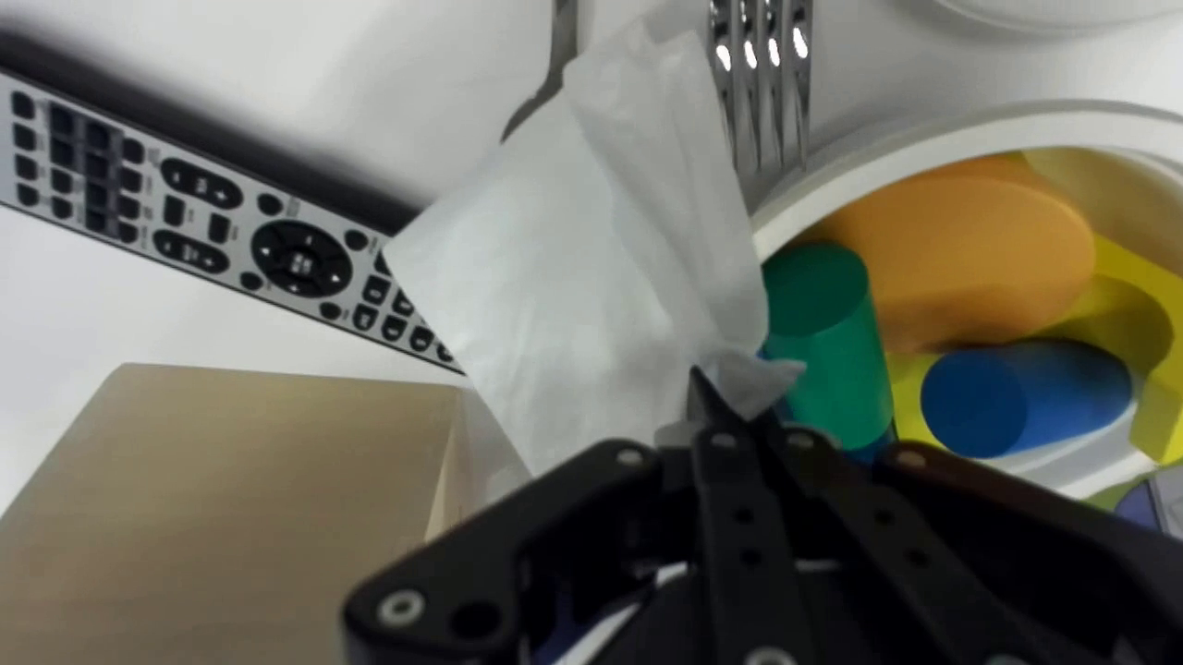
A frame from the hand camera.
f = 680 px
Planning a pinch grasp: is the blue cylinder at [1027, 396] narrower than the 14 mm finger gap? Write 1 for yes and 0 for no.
0
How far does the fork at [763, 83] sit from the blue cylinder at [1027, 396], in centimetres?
10.7 cm
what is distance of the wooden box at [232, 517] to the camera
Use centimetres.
22.7 cm
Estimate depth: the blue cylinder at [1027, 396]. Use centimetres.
17.6 cm
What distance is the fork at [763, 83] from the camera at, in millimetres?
180 mm
